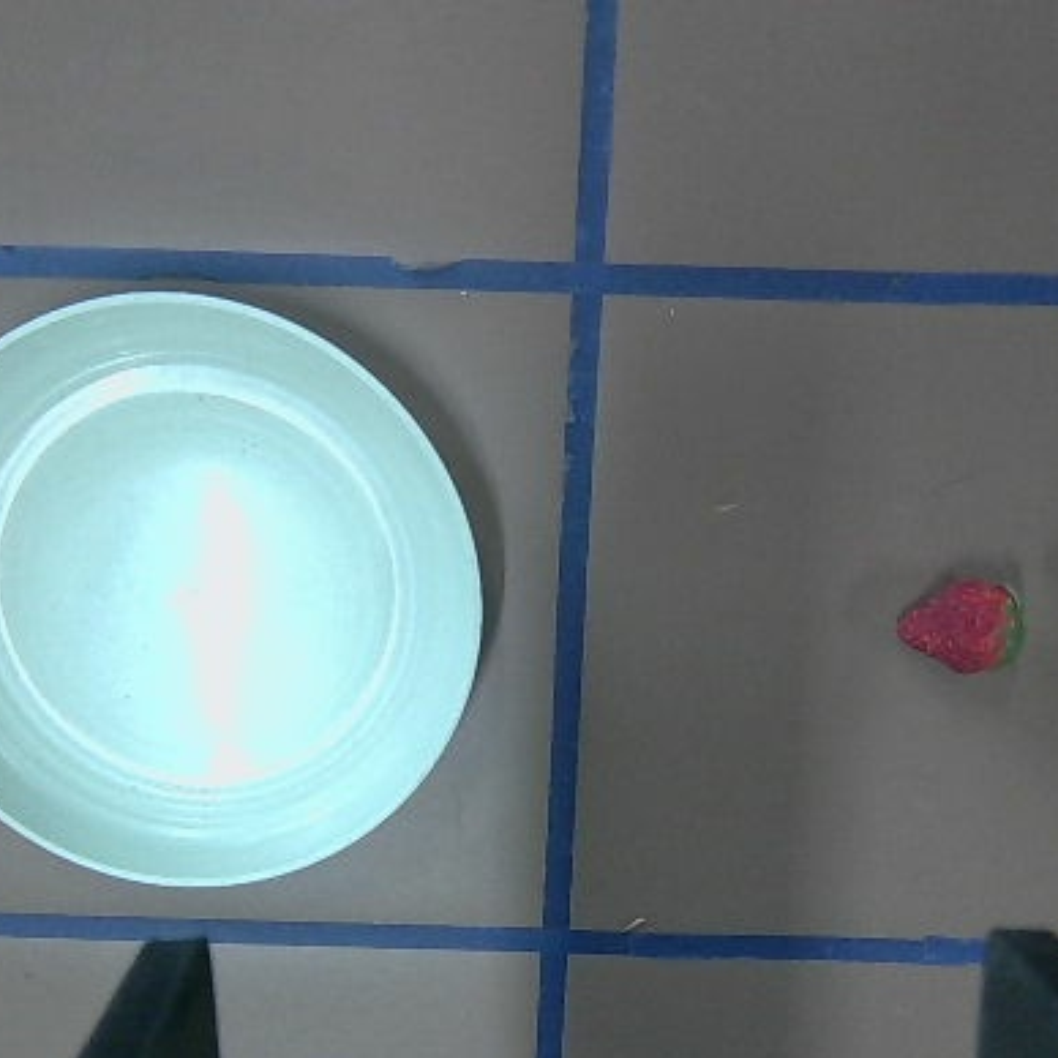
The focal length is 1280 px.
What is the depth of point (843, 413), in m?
0.422
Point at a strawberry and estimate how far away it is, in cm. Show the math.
Pixel: (963, 625)
Opposite edges: (906, 642), (1019, 613)
Span in pixels = sqrt((1019 - 906)**2 + (642 - 613)**2) = 117 px
Physical span ~ 3.7 cm
Depth = focal length * physical span / span in pixels = 1280 * 3.7 / 117 = 40.5 cm
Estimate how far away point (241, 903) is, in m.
0.467
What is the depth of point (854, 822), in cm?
45.8
